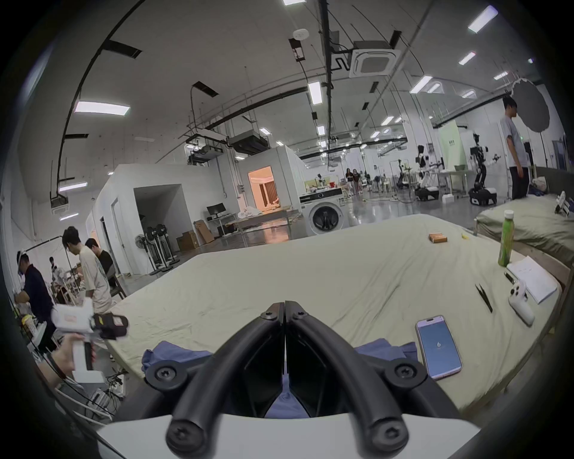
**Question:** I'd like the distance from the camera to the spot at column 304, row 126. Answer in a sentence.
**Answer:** In camera coordinates, the spot at column 304, row 126 has a depth of 833.5 centimetres.

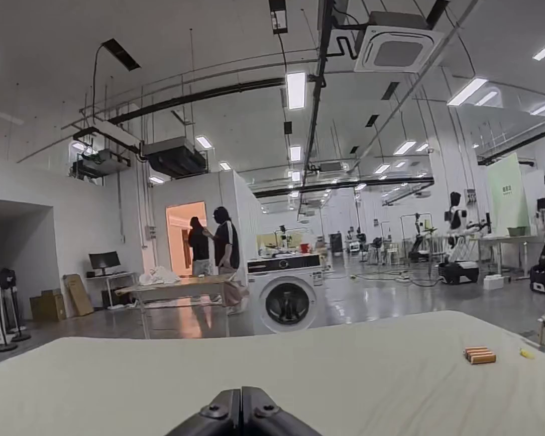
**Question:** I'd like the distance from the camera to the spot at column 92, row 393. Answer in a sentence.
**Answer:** In camera coordinates, the spot at column 92, row 393 has a depth of 59.6 centimetres.

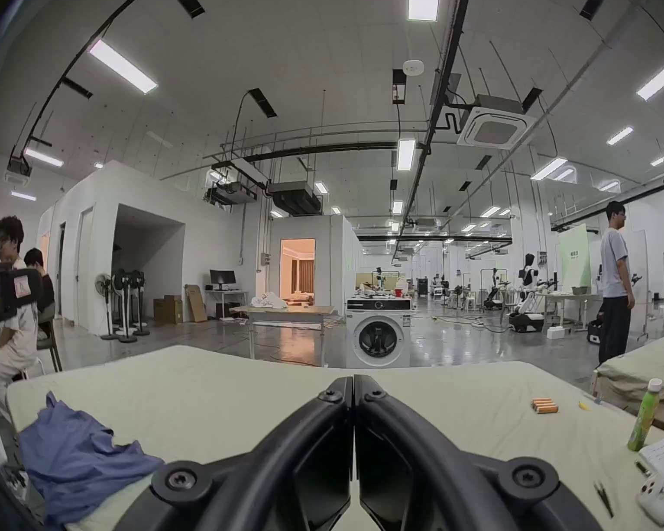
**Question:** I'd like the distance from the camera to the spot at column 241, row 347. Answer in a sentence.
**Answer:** In camera coordinates, the spot at column 241, row 347 has a depth of 356.8 centimetres.

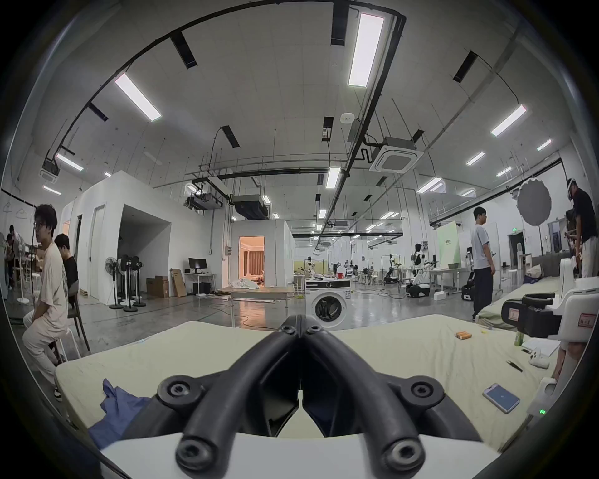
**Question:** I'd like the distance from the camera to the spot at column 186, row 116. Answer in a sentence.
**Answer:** In camera coordinates, the spot at column 186, row 116 has a depth of 377.9 centimetres.

